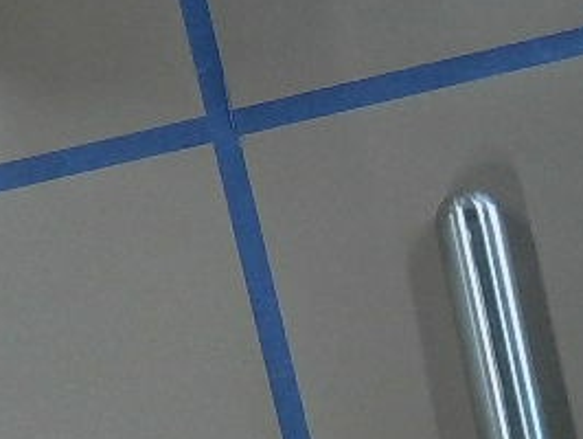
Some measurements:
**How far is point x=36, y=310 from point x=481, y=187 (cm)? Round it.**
Best guess: 17 centimeters.

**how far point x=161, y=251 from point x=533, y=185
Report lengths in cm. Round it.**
approx 14 centimeters

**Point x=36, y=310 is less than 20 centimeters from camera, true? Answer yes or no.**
no

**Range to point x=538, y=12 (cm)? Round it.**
Point x=538, y=12 sits about 38 centimeters away.

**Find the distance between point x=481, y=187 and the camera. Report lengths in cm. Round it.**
I'd say 37 centimeters.

